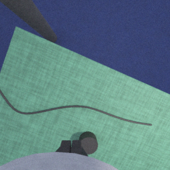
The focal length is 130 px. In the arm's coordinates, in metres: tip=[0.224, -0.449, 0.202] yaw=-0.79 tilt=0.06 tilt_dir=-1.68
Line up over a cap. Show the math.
Cap: at (88, 142)
Spot straight below the gripper: (74, 91)
Error right in the image ~ 0.036 m
Error up in the image ~ -0.136 m
Image right, in the arm's axes = (cos(yaw), sin(yaw)) = (cos(-0.79), sin(-0.79)) = (0.704, -0.710)
Image up, in the arm's axes = (-sin(yaw), cos(yaw)) = (0.710, 0.704)
Move = error right * image right + error up * image up = 0.036 * (0.704, -0.710) + (-0.136) * (0.710, 0.704) = (-0.071, -0.121) m
New position = tip + move = (0.224, -0.449) + (-0.071, -0.121) = (0.153, -0.570) m
Length of the move = sqrt((-0.071)**2 + (-0.121)**2) = 0.140 m
Already lined up (within 0.02 m)? 0.140 >= 0.02, so no
